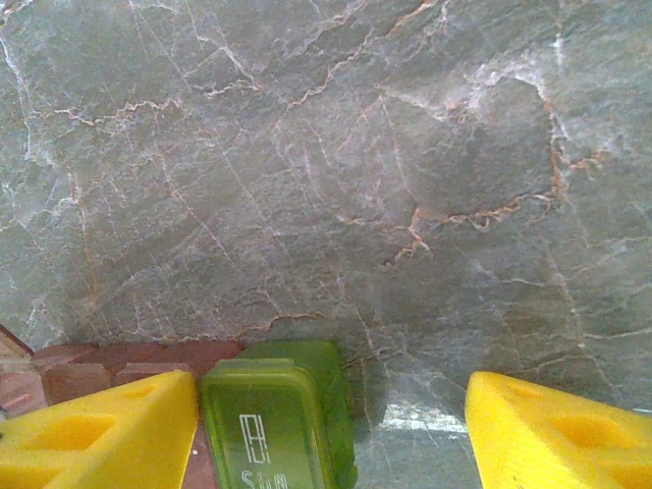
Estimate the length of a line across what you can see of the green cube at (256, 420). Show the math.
Actual size: about 3.4 cm
Endpoints: (206, 426), (346, 411)
Apparent size = sqrt((346 - 206)^2 + (426 - 411)^2) = 141 px
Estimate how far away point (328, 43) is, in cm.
9.2
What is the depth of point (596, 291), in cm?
8.1
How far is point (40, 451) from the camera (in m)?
0.06
